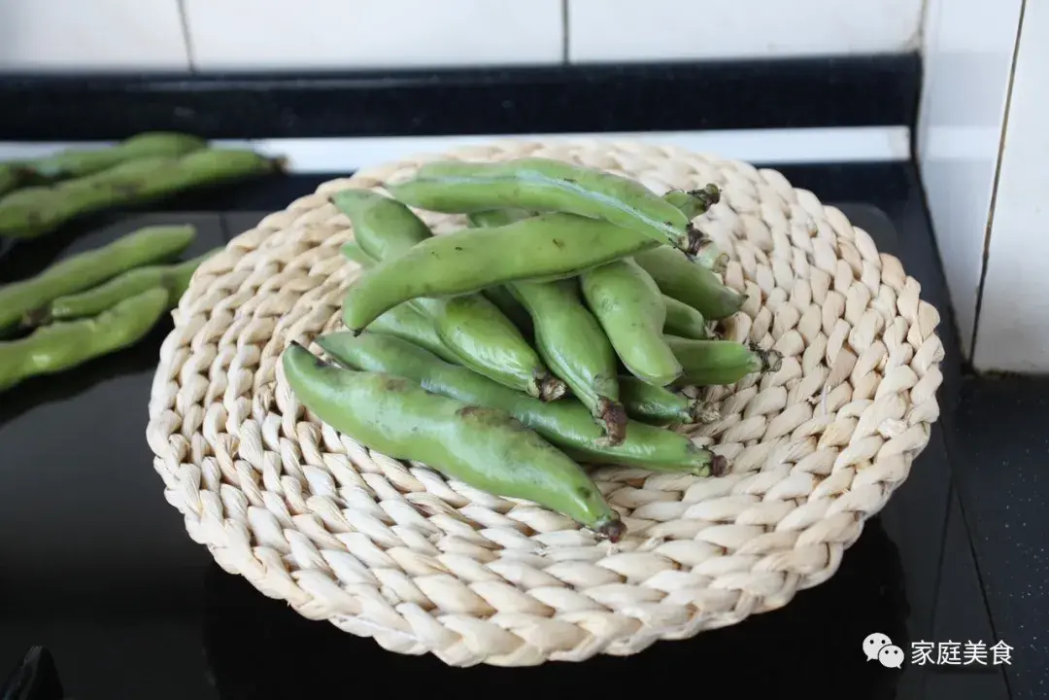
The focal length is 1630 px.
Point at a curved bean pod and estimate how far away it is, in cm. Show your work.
Pixel: (527, 408)
Edge pixels: (320, 339), (723, 472)
Apparent size = sqrt((723 - 320)^2 + (472 - 339)^2) = 424 px
Physical size ≈ 15.8 cm
Depth = focal length * physical size / apparent size = 1630 * 15.8 / 424 = 60.7 cm
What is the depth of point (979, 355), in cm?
75.0
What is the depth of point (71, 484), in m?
0.71
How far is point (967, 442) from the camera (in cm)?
71.3
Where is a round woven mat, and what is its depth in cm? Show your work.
Pixel: (524, 550)
Edge pixels: (166, 474), (933, 405)
Apparent size = sqrt((933 - 166)^2 + (474 - 405)^2) = 770 px
Physical size ≈ 28.9 cm
Depth = focal length * physical size / apparent size = 1630 * 28.9 / 770 = 61.2 cm
